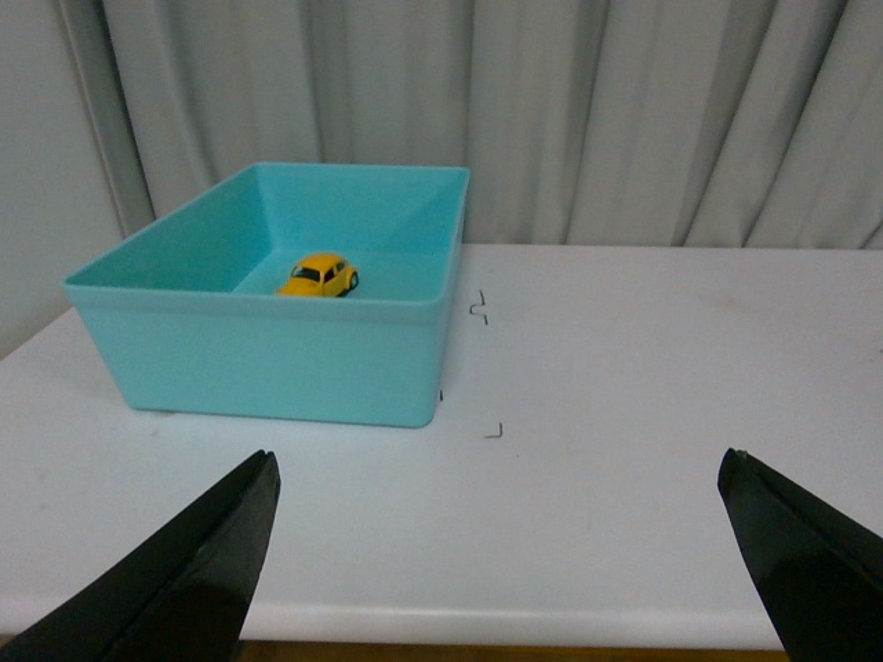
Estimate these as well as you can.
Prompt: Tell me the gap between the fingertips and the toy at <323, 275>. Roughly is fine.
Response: I estimate 17 in.

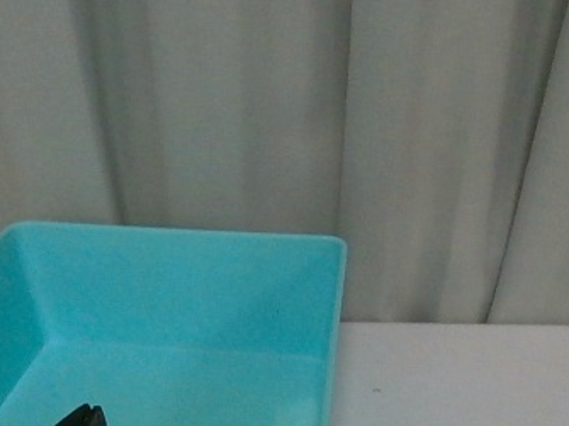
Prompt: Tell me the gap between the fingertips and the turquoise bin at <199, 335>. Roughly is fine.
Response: I estimate 16 in.

